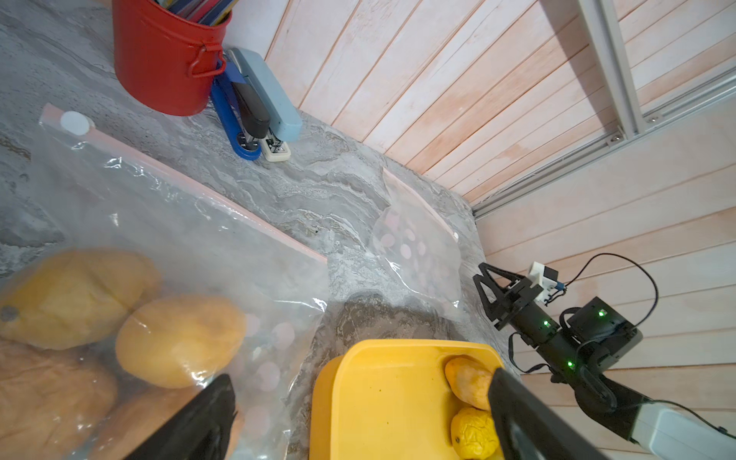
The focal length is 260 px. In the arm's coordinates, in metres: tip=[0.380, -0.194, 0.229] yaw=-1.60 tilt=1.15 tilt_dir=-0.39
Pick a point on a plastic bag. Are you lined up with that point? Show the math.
Plastic bag: at (172, 304)
Where the gripper would land if lowered vertically: (220, 395)
Gap right in the image ≈ -0.061 m
Gap up in the image ≈ 0.049 m
Image right, in the arm's axes = (cos(yaw), sin(yaw)) = (cos(-1.60), sin(-1.60)) = (-0.029, -1.000)
Image up, in the arm's axes = (-sin(yaw), cos(yaw)) = (1.000, -0.029)
Move = gap right * image right + gap up * image up = -0.061 * (-0.029, -1.000) + 0.049 * (1.000, -0.029) = (0.051, 0.060) m
New position = tip + move = (0.380, -0.194) + (0.051, 0.060) = (0.431, -0.134) m
Distance to move = sqrt(0.051^2 + 0.060^2) = 0.079 m
Lined up (within 0.02 m)? 0.079 >= 0.02, so no
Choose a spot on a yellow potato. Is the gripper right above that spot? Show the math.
Yellow potato: at (180, 337)
Where the gripper would land if lowered vertically: (220, 395)
Gap right in the image ≈ -0.051 m
Gap up in the image ≈ 0.028 m
Image right, in the arm's axes = (cos(yaw), sin(yaw)) = (cos(-1.60), sin(-1.60)) = (-0.029, -1.000)
Image up, in the arm's axes = (-sin(yaw), cos(yaw)) = (1.000, -0.029)
Move = gap right * image right + gap up * image up = -0.051 * (-0.029, -1.000) + 0.028 * (1.000, -0.029) = (0.029, 0.050) m
New position = tip + move = (0.380, -0.194) + (0.029, 0.050) = (0.409, -0.144) m
Distance to move = sqrt(0.029^2 + 0.050^2) = 0.058 m
Lined up (within 0.02 m)? 0.058 >= 0.02, so no
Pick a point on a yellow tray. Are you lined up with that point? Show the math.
Yellow tray: at (386, 404)
Where the gripper would land if lowered vertically: (220, 395)
Gap right in the image ≈ 0.205 m
Gap up in the image ≈ -0.007 m
Image right, in the arm's axes = (cos(yaw), sin(yaw)) = (cos(-1.60), sin(-1.60)) = (-0.029, -1.000)
Image up, in the arm's axes = (-sin(yaw), cos(yaw)) = (1.000, -0.029)
Move = gap right * image right + gap up * image up = 0.205 * (-0.029, -1.000) + (-0.007) * (1.000, -0.029) = (-0.013, -0.205) m
New position = tip + move = (0.380, -0.194) + (-0.013, -0.205) = (0.367, -0.399) m
Distance to move = sqrt((-0.013)^2 + (-0.205)^2) = 0.205 m
Lined up (within 0.02 m)? 0.205 >= 0.02, so no
